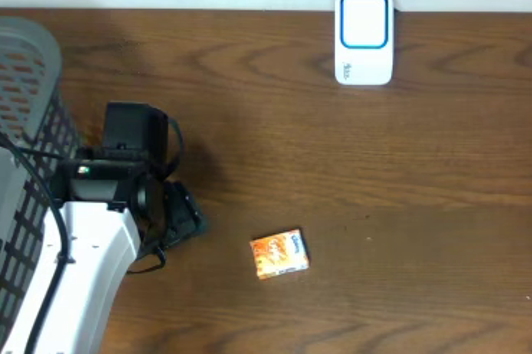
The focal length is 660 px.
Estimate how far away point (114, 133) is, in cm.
61.2
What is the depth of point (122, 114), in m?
0.614
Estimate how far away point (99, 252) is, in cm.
50.2
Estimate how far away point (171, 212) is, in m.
0.731
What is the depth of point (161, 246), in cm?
72.5
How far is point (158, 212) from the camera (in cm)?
59.9
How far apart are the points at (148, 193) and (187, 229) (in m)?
0.166
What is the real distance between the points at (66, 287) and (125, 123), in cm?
19.9
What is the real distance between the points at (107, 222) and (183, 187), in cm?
25.2
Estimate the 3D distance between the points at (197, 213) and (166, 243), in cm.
5.4
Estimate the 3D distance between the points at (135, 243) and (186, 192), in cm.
21.7
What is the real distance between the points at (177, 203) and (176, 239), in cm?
4.0
